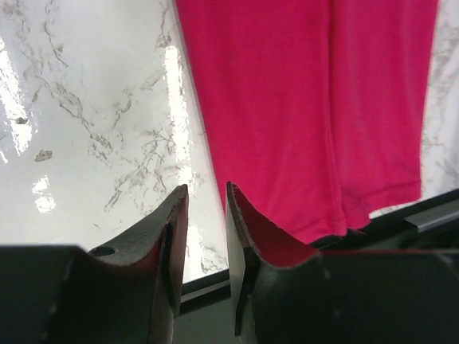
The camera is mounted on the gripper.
(1) Straight-line distance, gripper fingertips to the red cloth located at (300, 81)?
Solution: 14 cm
